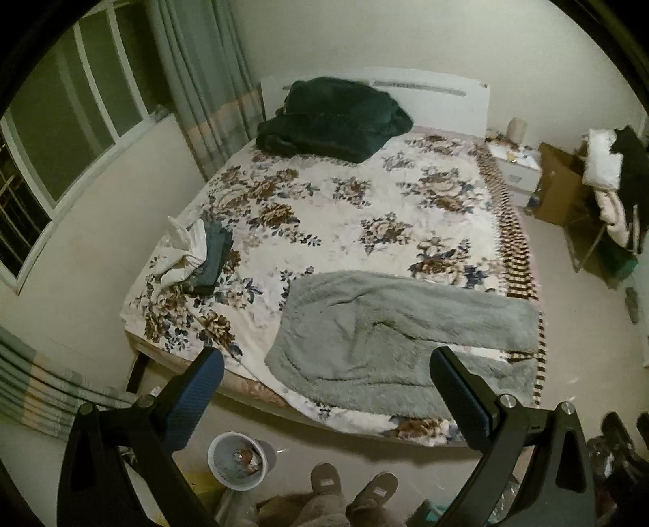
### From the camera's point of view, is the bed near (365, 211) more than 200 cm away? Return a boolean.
False

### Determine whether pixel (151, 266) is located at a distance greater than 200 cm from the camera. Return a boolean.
False

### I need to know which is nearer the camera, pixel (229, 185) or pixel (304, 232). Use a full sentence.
For pixel (229, 185) versus pixel (304, 232), closer to the camera is pixel (304, 232).

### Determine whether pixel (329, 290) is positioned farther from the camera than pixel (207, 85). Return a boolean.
False

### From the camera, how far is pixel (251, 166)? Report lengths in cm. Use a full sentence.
Pixel (251, 166) appears at a camera distance of 142.7 cm.

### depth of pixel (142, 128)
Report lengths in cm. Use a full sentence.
The range from the camera to pixel (142, 128) is 105.4 cm.

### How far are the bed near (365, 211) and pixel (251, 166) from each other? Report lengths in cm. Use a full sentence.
The actual distance between the bed near (365, 211) and pixel (251, 166) is close to 85.9 cm.

